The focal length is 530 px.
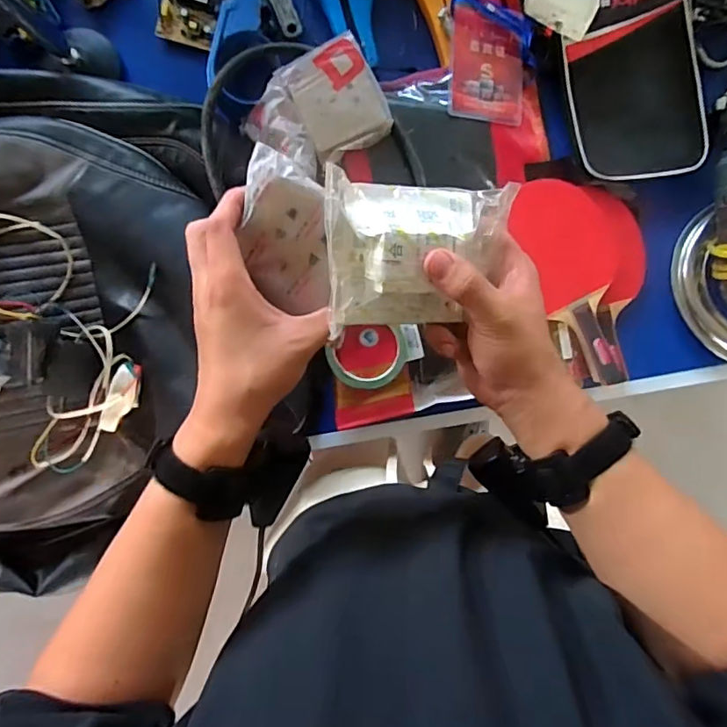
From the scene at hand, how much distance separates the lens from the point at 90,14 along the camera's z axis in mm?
696

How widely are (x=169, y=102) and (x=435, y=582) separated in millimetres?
590

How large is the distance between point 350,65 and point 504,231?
13.92 inches

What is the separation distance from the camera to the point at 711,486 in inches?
74.74

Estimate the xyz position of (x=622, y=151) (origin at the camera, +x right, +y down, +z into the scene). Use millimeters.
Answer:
(322, -264, 632)

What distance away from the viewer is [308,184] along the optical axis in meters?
0.337

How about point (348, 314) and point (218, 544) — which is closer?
point (348, 314)

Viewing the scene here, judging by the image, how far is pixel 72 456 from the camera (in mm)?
632

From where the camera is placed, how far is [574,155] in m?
0.642

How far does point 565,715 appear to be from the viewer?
0.797 ft

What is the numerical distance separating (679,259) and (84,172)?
722 mm

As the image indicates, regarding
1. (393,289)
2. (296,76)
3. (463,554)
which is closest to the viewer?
(393,289)

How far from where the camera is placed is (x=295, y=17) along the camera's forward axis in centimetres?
64.7

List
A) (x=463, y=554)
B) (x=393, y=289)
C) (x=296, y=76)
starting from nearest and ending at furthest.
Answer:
(x=393, y=289), (x=463, y=554), (x=296, y=76)

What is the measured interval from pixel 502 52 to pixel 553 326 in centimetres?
33.7

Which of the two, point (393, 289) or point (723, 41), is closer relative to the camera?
point (393, 289)

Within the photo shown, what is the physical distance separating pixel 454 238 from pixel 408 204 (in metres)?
0.036

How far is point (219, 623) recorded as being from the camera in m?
0.405

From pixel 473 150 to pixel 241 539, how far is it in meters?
0.504

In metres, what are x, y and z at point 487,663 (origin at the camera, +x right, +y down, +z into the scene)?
(0.066, 0.157, 0.277)

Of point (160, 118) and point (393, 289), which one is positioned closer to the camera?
point (393, 289)

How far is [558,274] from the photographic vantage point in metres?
0.647

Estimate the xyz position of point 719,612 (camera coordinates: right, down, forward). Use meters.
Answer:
(0.220, 0.154, 0.317)
